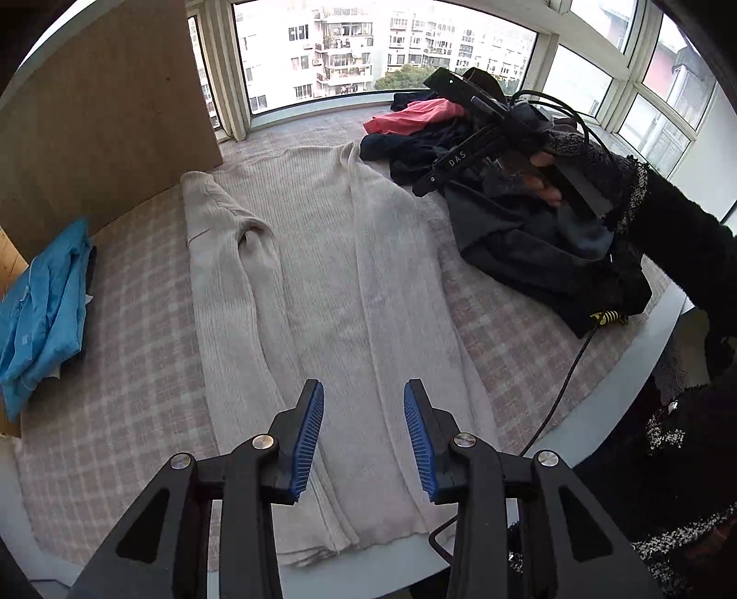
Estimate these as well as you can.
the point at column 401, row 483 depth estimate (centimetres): 21.0
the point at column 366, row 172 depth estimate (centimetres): 38.1
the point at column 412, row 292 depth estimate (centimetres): 29.9
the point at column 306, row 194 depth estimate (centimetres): 35.7
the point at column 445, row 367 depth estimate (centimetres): 26.5
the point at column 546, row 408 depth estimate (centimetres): 25.5
